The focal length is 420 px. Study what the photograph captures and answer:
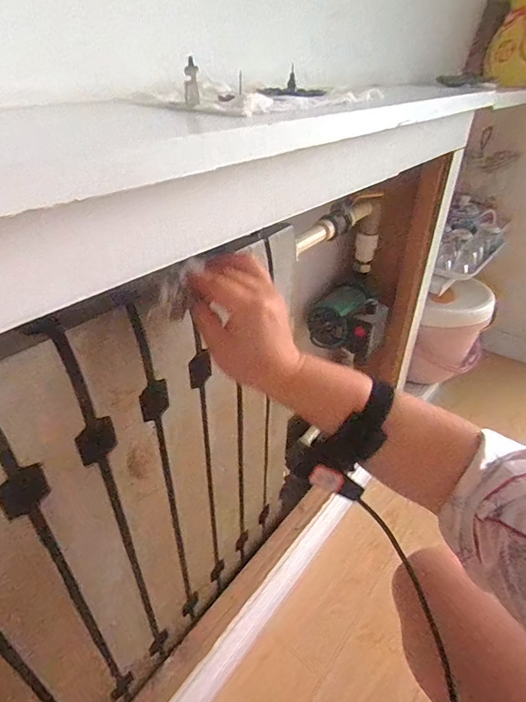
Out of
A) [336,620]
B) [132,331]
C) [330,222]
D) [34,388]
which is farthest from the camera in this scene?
[336,620]

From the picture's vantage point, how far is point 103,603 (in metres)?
0.448

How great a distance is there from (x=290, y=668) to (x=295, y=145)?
0.772 m

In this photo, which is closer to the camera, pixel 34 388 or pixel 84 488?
pixel 34 388

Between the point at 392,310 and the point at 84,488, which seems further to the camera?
the point at 392,310

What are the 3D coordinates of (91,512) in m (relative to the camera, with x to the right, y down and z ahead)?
(-0.155, 0.146, 0.380)

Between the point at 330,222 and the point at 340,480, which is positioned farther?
the point at 330,222

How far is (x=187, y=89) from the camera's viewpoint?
34.0 cm

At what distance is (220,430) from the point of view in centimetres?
51.6

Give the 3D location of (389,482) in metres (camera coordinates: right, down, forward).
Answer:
(0.116, 0.120, 0.384)

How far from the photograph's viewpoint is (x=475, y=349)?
99.5 cm

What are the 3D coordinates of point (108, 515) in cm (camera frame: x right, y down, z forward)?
(-14.8, 15.6, 40.0)

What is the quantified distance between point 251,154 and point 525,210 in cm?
120.3

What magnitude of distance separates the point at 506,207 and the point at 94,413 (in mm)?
1300

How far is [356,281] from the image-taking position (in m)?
0.848

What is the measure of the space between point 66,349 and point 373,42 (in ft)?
2.999

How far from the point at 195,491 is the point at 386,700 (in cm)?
49.9

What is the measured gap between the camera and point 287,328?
1.149 feet

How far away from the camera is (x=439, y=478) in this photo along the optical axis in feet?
1.197

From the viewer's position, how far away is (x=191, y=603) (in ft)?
2.084

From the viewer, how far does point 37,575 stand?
35.5 centimetres

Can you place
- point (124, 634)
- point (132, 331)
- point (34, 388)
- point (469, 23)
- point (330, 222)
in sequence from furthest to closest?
point (469, 23), point (330, 222), point (124, 634), point (132, 331), point (34, 388)

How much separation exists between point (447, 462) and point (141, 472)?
0.286 m
